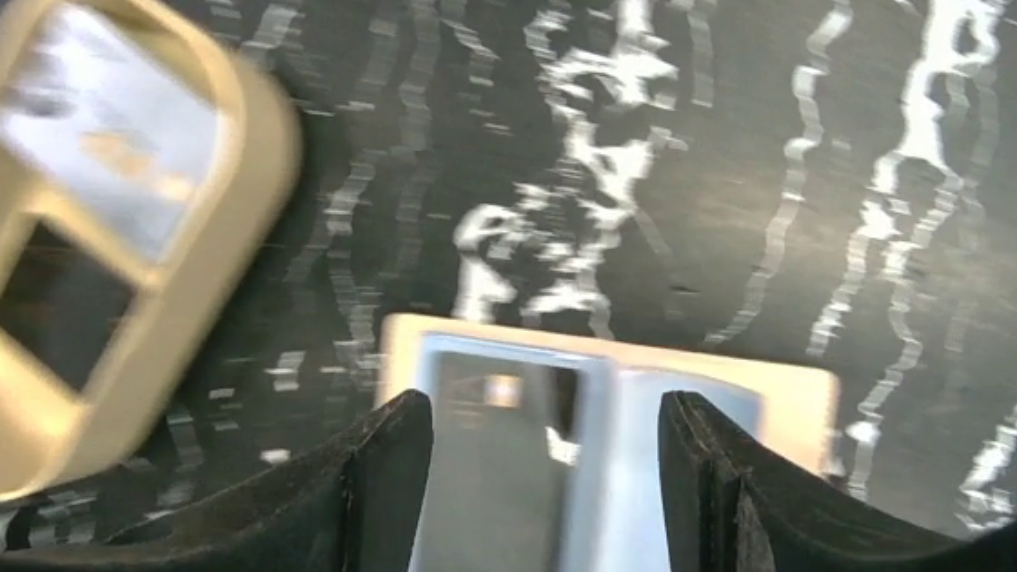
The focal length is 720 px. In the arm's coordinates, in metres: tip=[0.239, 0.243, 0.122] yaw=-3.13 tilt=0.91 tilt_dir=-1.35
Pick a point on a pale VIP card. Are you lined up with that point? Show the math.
Pale VIP card: at (95, 115)
Going straight down, the gripper lands at: (622, 372)
Gap right in the picture: about -0.180 m
Gap up in the picture: about 0.089 m
Picture right, in the arm's axes = (cos(yaw), sin(yaw)) = (cos(-3.13), sin(-3.13)) = (-1.000, -0.012)
Picture up, in the arm's axes = (-sin(yaw), cos(yaw)) = (0.012, -1.000)
Move = gap right * picture right + gap up * picture up = -0.180 * (-1.000, -0.012) + 0.089 * (0.012, -1.000) = (0.181, -0.087) m
Goal = tip + move = (0.239, 0.243) + (0.181, -0.087) = (0.420, 0.156) m
Distance to move = sqrt(0.181^2 + (-0.087)^2) = 0.201 m
Lined up (within 0.02 m)? 0.201 >= 0.02, so no
